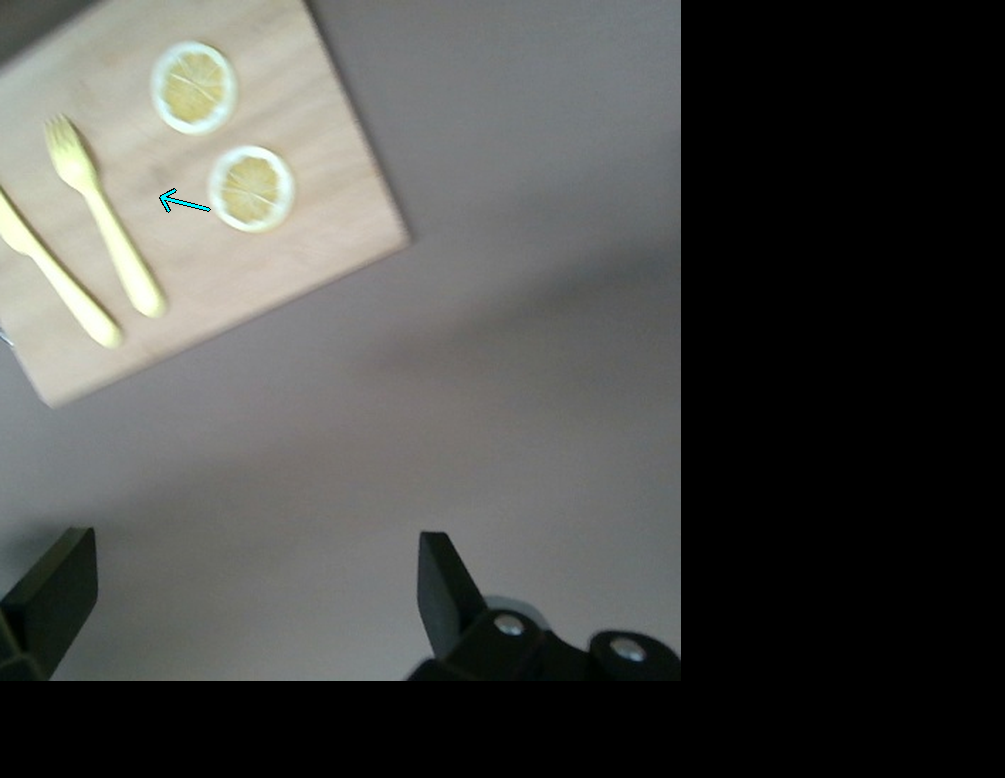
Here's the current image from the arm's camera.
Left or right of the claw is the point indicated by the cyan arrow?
Left.
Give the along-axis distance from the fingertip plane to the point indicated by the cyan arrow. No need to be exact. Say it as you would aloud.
Two hundred sixty-one millimetres.
